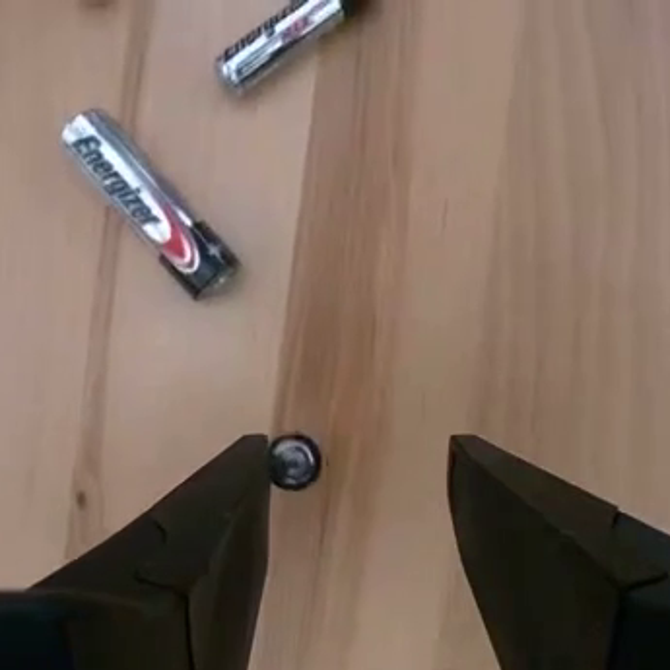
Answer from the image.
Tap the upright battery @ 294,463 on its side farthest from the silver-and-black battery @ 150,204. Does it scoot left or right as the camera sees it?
Left.
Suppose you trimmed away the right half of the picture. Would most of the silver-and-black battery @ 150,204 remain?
Yes.
